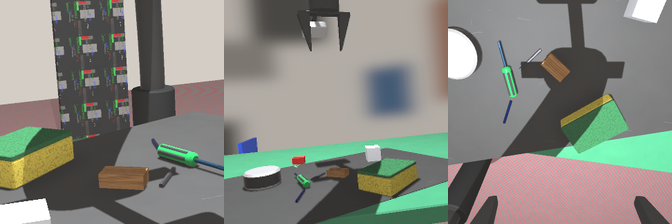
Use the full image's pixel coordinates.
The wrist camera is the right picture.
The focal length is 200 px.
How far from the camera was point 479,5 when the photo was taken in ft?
1.086

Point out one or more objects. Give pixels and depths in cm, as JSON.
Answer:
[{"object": "screwdriver", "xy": [508, 76], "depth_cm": 36.6}, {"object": "can", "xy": [454, 52], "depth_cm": 32.7}, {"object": "block", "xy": [555, 67], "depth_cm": 36.6}, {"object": "sponge", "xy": [594, 124], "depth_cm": 39.4}]

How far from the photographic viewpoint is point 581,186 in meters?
1.486

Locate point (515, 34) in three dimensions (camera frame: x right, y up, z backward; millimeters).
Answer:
(-80, 139, -353)

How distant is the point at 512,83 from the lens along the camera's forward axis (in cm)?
37.5

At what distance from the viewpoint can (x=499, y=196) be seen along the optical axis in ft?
4.921

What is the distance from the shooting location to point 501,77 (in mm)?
385

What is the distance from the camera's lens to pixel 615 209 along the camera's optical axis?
160.3cm

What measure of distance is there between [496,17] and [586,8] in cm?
15.5

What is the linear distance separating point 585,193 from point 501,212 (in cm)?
70.8

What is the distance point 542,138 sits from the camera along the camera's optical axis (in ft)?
1.470

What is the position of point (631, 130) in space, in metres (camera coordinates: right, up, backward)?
(0.156, -0.041, -0.449)

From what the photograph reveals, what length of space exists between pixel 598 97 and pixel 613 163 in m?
0.179

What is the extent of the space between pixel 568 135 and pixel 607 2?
0.801 ft

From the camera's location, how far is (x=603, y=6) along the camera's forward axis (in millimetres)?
343
